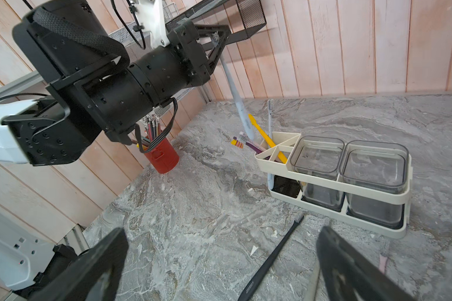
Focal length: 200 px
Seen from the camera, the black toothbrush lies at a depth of 13.3 inches.
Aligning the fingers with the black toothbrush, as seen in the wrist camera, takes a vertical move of 11.0 inches down.
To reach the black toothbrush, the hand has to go right.
